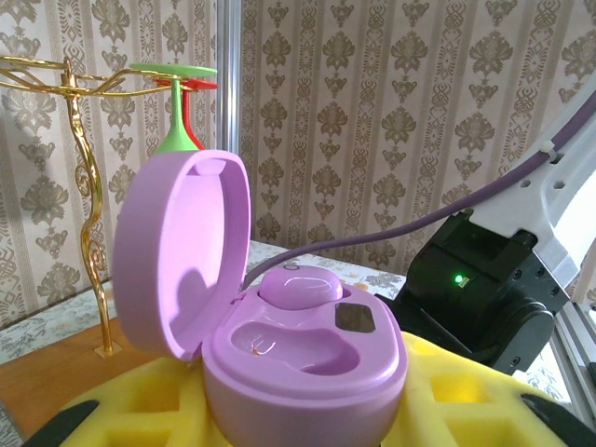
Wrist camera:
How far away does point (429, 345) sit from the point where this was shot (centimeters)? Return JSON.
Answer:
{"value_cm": 7.7}
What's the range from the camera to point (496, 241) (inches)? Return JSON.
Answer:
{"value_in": 8.7}
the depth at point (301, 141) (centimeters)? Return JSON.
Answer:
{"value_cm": 81.7}
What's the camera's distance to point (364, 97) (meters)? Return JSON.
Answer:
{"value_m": 0.737}
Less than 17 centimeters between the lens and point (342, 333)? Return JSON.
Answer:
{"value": true}
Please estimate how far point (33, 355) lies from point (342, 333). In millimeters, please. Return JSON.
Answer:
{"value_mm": 493}
